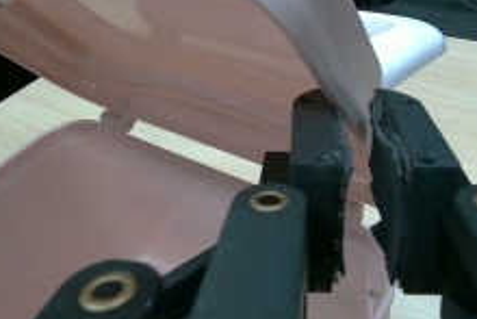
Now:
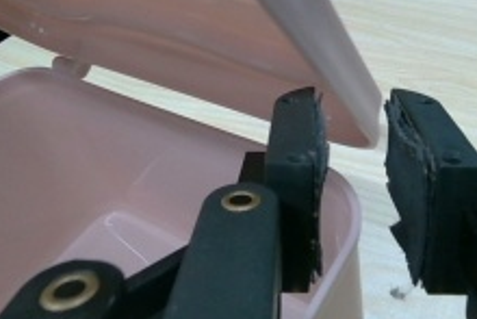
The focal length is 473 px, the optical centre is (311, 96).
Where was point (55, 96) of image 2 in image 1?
[99, 148]
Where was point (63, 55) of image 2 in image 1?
[111, 110]
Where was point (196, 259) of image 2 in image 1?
on the gripper
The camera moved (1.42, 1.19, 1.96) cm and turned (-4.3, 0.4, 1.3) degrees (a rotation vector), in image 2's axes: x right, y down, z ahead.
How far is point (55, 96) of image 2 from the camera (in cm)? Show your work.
Match in image 1: (99, 148)
Lens distortion: small
With the camera's turn undone = (99, 148) rotated by (4.3, -0.4, -1.3) degrees = (97, 117)
Parallax in x = 97 − 55 = 42 px
Pixels from centre = 97 − 311 = -214 px
Depth = (focal length × move right − pixels from centre × move ahead) / parallax = (473 × 1.42 − (-214) × 1.96) / 42 = (671.66 − (-419.44)) / 42 = 1091.1 / 42 = 26.0 cm
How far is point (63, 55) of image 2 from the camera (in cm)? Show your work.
Match in image 1: (111, 110)
Lens distortion: small
With the camera's turn undone = (111, 110) rotated by (4.3, -0.4, -1.3) degrees = (107, 79)
Parallax in x = 107 − 63 = 44 px
Pixels from centre = 107 − 311 = -204 px
Depth = (focal length × move right − pixels from centre × move ahead) / parallax = (473 × 1.42 − (-204) × 1.96) / 44 = (671.66 − (-399.84)) / 44 = 1071.5 / 44 = 24.4 cm
